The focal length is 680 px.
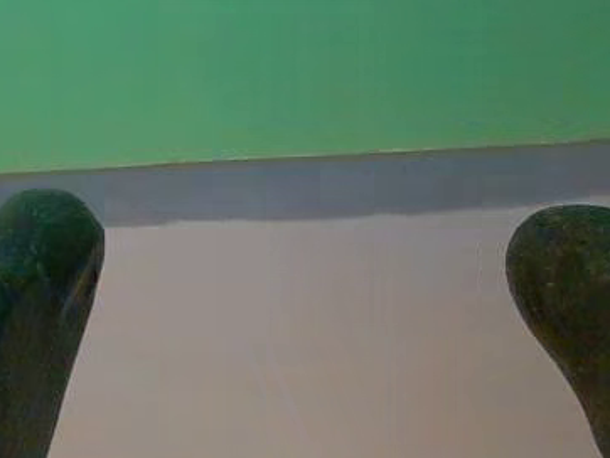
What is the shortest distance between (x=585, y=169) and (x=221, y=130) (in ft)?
0.604

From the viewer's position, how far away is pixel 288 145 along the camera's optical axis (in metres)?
0.338

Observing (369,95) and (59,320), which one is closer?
(59,320)

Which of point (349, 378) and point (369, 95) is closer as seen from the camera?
point (369, 95)

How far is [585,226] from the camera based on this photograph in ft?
0.291

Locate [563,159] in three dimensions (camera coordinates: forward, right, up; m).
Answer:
(0.347, 0.129, 0.035)

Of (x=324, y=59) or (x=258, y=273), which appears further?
(x=258, y=273)

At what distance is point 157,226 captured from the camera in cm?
39.4

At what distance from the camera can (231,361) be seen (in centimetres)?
46.2

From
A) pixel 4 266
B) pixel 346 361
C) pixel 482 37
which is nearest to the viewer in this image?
pixel 4 266

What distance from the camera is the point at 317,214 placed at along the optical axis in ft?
1.246

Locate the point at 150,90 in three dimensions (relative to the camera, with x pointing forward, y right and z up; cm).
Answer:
(32.3, -7.5, 6.7)

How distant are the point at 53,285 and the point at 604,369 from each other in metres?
0.067

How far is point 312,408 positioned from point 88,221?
41.4 cm

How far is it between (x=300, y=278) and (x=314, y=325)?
0.040 metres

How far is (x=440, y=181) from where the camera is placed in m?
0.360

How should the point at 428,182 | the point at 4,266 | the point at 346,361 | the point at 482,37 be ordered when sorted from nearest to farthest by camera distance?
1. the point at 4,266
2. the point at 482,37
3. the point at 428,182
4. the point at 346,361

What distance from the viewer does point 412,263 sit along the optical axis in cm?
39.6

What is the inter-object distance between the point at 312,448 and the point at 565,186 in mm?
277

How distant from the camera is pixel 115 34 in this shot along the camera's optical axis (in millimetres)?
306

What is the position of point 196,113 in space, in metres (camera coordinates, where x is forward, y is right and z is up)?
(0.329, -0.054, 0.057)

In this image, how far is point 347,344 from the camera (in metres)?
0.442

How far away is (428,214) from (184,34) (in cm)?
16.2
